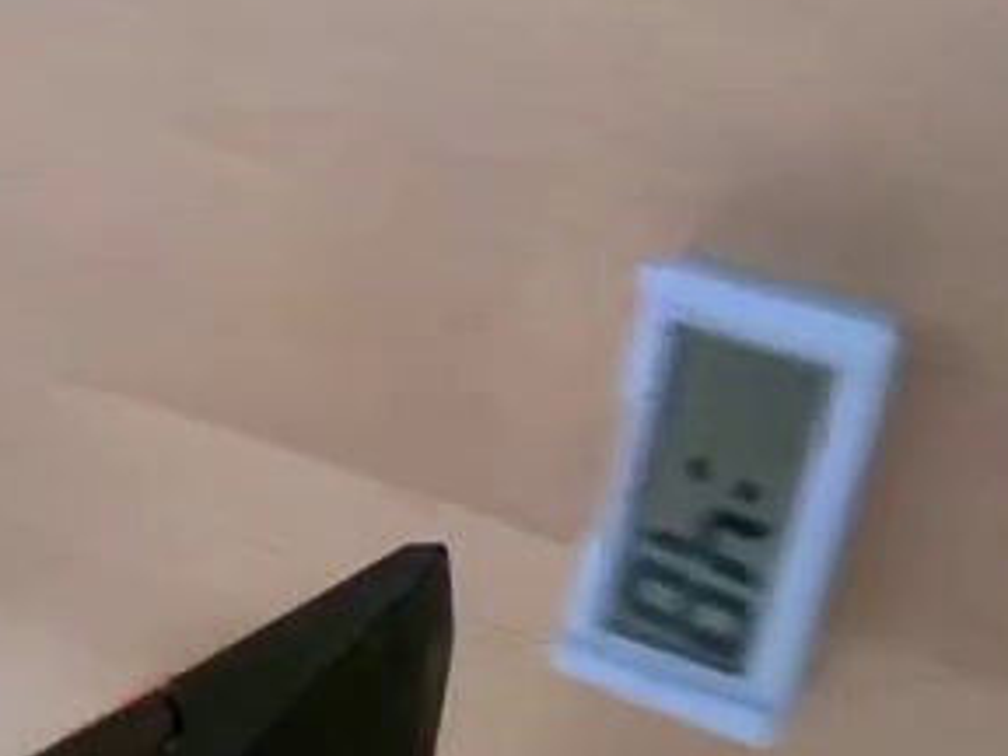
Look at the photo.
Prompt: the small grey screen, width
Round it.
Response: 3cm

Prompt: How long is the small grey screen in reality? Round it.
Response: 6cm

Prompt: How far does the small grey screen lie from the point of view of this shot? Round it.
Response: 16cm

